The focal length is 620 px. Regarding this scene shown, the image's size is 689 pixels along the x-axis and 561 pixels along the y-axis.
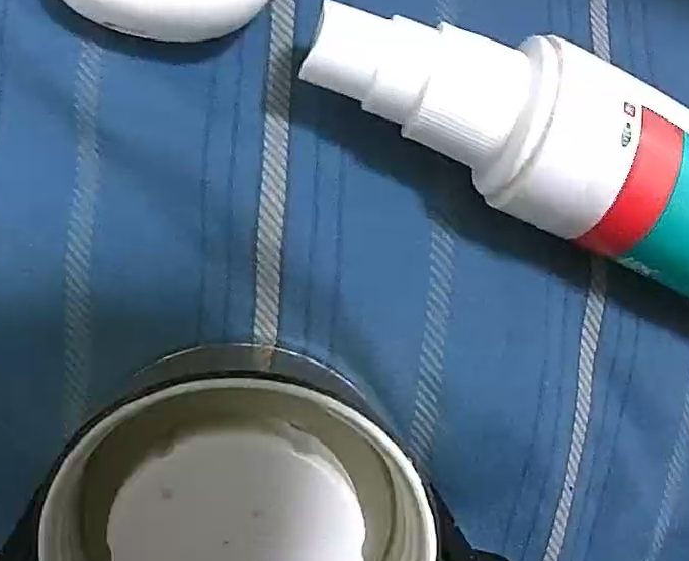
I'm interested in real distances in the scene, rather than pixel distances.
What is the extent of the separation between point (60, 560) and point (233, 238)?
0.243 feet

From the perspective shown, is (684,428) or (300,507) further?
(684,428)

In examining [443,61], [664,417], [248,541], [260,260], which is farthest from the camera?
[664,417]

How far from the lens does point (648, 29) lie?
0.489ft

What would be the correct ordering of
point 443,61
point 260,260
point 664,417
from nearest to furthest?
point 443,61, point 260,260, point 664,417

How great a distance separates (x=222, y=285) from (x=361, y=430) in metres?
0.053

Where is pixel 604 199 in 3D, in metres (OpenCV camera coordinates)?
(0.055, -0.017, 0.121)

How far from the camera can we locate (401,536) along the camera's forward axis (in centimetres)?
9.5

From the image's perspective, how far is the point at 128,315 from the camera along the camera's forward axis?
0.415 ft

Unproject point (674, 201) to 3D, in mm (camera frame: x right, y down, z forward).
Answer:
(73, -18, 121)

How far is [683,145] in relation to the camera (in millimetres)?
121

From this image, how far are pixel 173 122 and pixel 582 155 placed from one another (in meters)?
0.084

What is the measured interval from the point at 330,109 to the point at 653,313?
98mm

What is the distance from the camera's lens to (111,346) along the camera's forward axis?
12.6cm

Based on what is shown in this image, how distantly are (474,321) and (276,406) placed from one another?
6.5 centimetres

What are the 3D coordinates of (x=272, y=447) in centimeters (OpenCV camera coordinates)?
(-1.0, 2.5, 9.1)

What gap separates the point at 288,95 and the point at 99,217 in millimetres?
49

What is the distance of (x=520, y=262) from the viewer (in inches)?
5.69

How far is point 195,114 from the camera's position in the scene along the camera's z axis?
127 mm

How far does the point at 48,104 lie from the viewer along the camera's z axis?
12.0cm

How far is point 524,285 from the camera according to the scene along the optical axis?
145 millimetres

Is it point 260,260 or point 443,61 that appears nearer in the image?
point 443,61

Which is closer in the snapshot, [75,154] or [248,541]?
[248,541]
